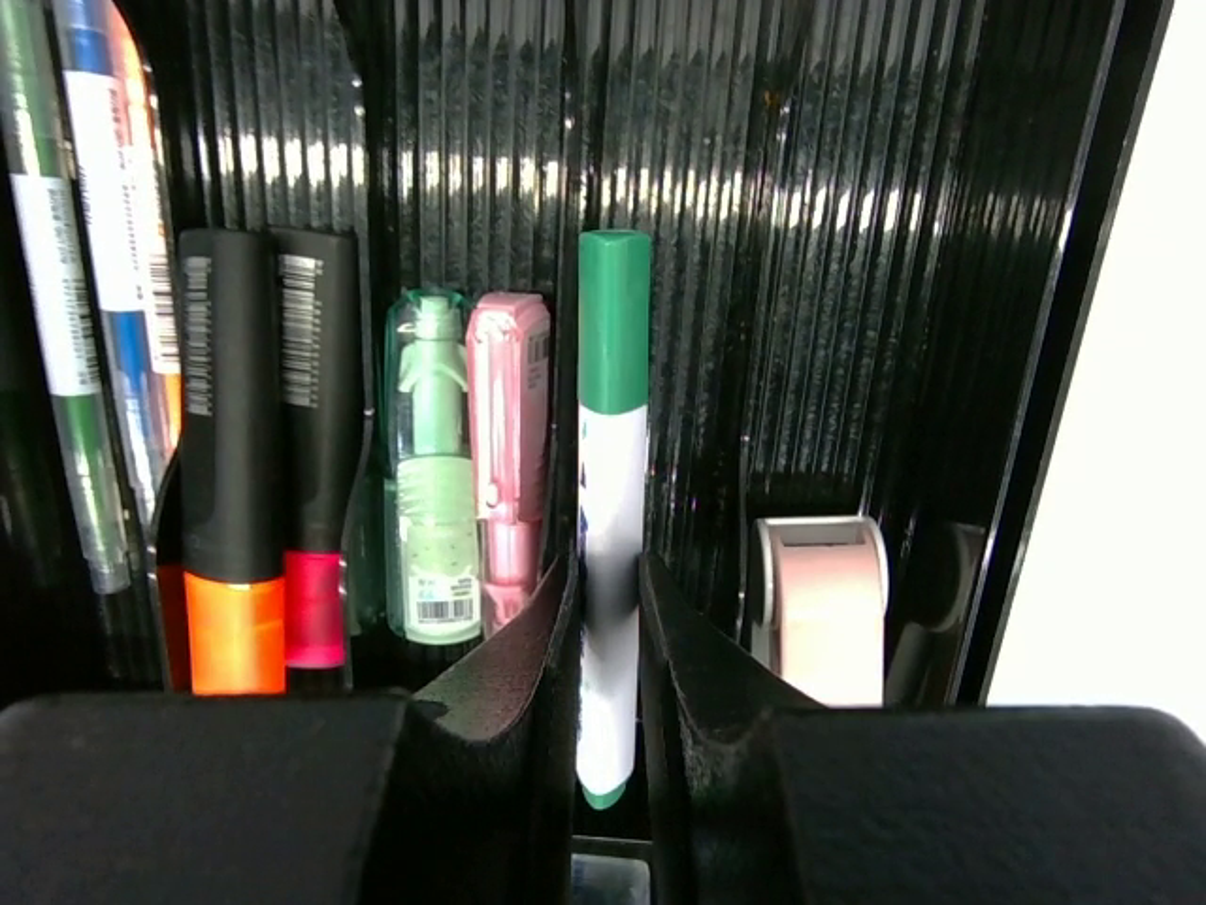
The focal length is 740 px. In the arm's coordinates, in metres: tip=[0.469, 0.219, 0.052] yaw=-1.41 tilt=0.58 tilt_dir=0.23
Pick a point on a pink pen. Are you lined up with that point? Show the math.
Pink pen: at (509, 325)
Spot straight below the gripper: (611, 553)
Offset right in the image ~ -0.020 m
Offset up in the image ~ 0.044 m
Image right, in the arm's axes = (cos(yaw), sin(yaw)) = (cos(-1.41), sin(-1.41)) = (0.160, -0.987)
Image up, in the arm's axes = (-sin(yaw), cos(yaw)) = (0.987, 0.160)
Move = offset right * image right + offset up * image up = -0.020 * (0.160, -0.987) + 0.044 * (0.987, 0.160) = (0.040, 0.027) m
New position = tip + move = (0.469, 0.219) + (0.040, 0.027) = (0.509, 0.246) m
Length of the move = sqrt(0.040**2 + 0.027**2) = 0.048 m
Lined up (within 0.02 m)? 0.048 >= 0.02, so no
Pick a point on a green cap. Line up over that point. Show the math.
Green cap: at (613, 255)
Spot straight below the gripper: (611, 553)
Offset right in the image ~ 0.001 m
Offset up in the image ~ 0.058 m
Image right, in the arm's axes = (cos(yaw), sin(yaw)) = (cos(-1.41), sin(-1.41)) = (0.160, -0.987)
Image up, in the arm's axes = (-sin(yaw), cos(yaw)) = (0.987, 0.160)
Move = offset right * image right + offset up * image up = 0.001 * (0.160, -0.987) + 0.058 * (0.987, 0.160) = (0.057, 0.008) m
New position = tip + move = (0.469, 0.219) + (0.057, 0.008) = (0.526, 0.227) m
Length of the move = sqrt(0.057**2 + 0.008**2) = 0.058 m
Lined up before moving (within 0.02 m)? 0.058 >= 0.02, so no
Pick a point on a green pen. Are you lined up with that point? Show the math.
Green pen: at (31, 123)
Spot straight below the gripper: (611, 553)
Offset right in the image ~ -0.123 m
Offset up in the image ~ 0.084 m
Image right, in the arm's axes = (cos(yaw), sin(yaw)) = (cos(-1.41), sin(-1.41)) = (0.160, -0.987)
Image up, in the arm's axes = (-sin(yaw), cos(yaw)) = (0.987, 0.160)
Move = offset right * image right + offset up * image up = -0.123 * (0.160, -0.987) + 0.084 * (0.987, 0.160) = (0.063, 0.135) m
New position = tip + move = (0.469, 0.219) + (0.063, 0.135) = (0.532, 0.354) m
Length of the move = sqrt(0.063**2 + 0.135**2) = 0.149 m
Lined up (within 0.02 m)? 0.149 >= 0.02, so no
